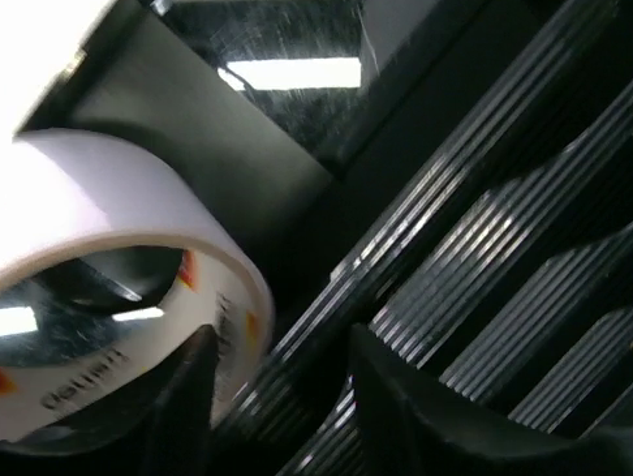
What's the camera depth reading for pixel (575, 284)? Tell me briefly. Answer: Looks like 0.228 m.
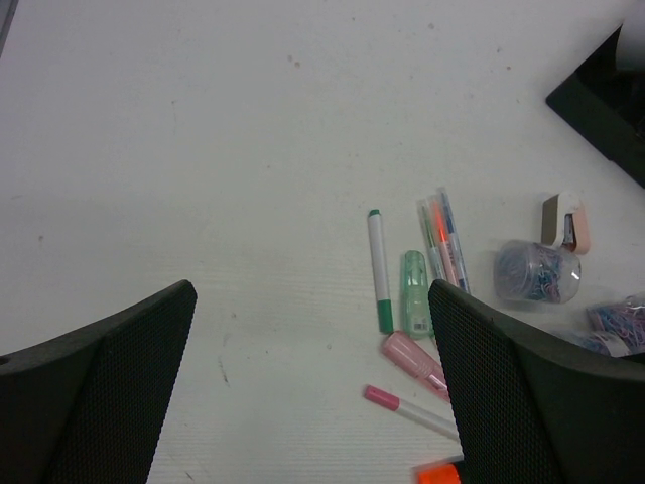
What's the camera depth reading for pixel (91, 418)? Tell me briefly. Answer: Looks like 0.089 m.
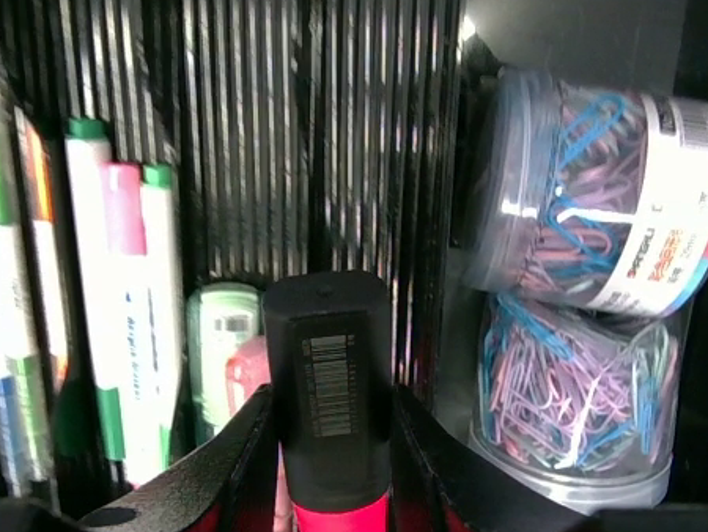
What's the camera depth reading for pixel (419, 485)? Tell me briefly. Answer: Looks like 0.088 m.
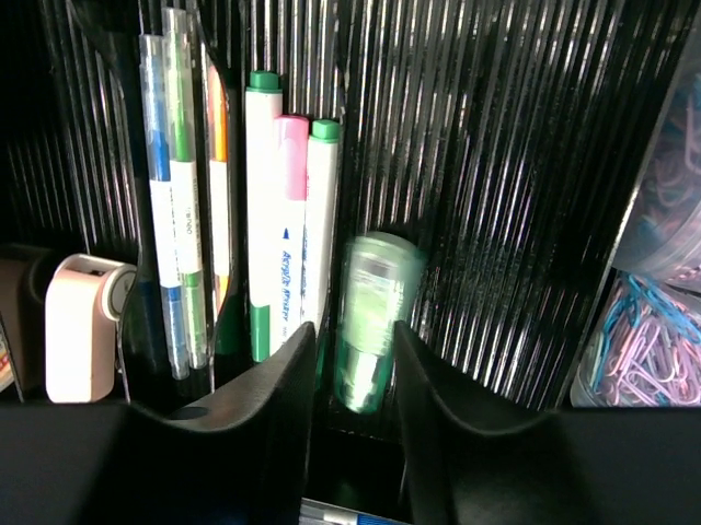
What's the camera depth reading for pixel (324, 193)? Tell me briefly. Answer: Looks like 0.160 m.
